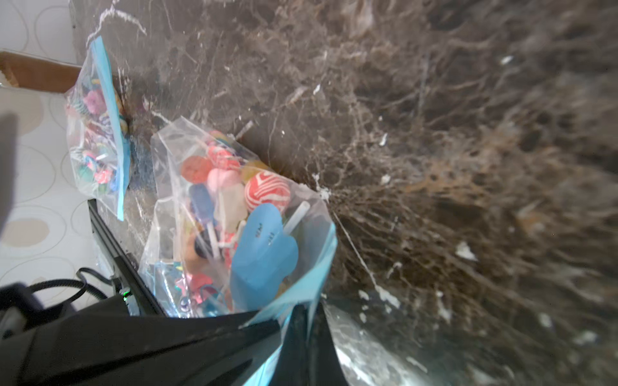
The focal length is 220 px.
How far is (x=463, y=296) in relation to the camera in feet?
0.24

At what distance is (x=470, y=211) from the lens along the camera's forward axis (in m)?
0.07

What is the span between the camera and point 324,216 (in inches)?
3.68

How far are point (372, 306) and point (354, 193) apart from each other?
0.05 meters

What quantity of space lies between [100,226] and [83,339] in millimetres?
490

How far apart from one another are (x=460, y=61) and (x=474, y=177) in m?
0.03

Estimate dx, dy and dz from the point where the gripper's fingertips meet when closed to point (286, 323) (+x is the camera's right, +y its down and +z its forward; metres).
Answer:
(-0.010, 0.005, 0.003)

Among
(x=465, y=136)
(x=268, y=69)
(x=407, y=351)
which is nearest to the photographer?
(x=465, y=136)

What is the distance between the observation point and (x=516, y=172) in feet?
0.20

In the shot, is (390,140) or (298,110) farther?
(298,110)

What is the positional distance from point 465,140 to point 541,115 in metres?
0.02

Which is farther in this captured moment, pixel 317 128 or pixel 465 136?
pixel 317 128

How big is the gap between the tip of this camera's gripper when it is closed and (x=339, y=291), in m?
0.02

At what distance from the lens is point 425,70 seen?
7.0 cm

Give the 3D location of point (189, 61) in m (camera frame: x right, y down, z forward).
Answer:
(-0.083, -0.085, 0.152)

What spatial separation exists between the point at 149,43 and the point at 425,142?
0.23 metres

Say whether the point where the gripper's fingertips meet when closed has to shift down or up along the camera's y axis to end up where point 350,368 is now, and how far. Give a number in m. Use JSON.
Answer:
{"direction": "down", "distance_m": 0.030}

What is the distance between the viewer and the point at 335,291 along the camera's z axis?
0.10 meters

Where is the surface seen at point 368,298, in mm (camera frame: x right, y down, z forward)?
(26, 44, 94)

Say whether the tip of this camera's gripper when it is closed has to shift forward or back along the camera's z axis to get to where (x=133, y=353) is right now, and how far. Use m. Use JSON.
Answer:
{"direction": "back", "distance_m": 0.022}

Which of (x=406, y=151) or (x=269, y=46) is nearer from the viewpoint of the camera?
(x=406, y=151)

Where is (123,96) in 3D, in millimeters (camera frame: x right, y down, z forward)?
(-208, -101, 244)

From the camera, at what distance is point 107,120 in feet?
0.72

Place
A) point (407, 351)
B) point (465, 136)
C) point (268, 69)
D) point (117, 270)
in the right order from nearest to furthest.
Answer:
point (465, 136), point (407, 351), point (268, 69), point (117, 270)

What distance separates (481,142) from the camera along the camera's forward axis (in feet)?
0.21

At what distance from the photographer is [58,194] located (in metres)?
0.44
